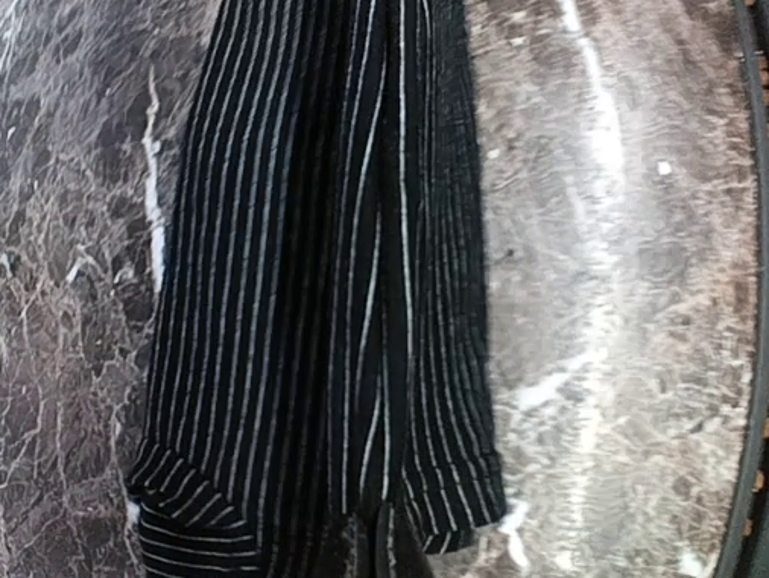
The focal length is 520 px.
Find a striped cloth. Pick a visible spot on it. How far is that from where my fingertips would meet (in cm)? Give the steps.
Where the fingertips would meet: pixel (373, 532), depth ≈ 9.2 cm
Striped cloth: pixel (315, 318), depth ≈ 17.5 cm
Forward = object depth − fingertip depth = 17.5 − 9.2 = 8.3 cm
Right of the fingertips ≈ -1.8 cm
Down from the fingertips ≈ -3.3 cm
Total distance = √(forward² + right² + down²) = √(8.3² + (-1.8)² + (-3.3)²) = 9.1 cm
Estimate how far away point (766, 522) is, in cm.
13.7
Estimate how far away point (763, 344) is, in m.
0.149
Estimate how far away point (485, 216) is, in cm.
16.8
